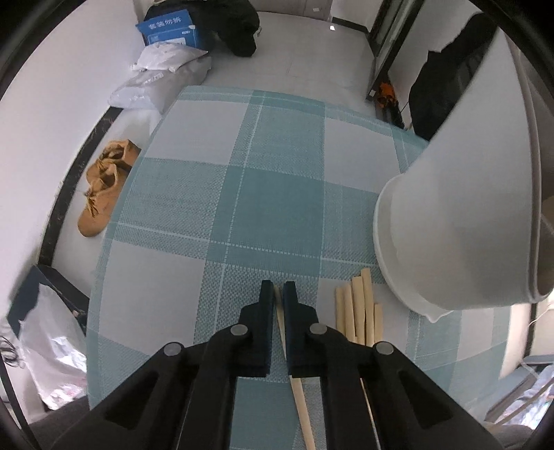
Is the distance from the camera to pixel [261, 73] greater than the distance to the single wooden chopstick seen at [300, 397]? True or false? True
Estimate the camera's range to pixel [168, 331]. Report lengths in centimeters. ~11.1 centimeters
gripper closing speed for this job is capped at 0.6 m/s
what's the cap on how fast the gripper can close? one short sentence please the closing speed is capped at 0.6 m/s.
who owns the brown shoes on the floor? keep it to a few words can't tell from the photo
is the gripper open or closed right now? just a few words almost fully closed
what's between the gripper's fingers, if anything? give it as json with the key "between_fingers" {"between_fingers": "thin wooden stick"}
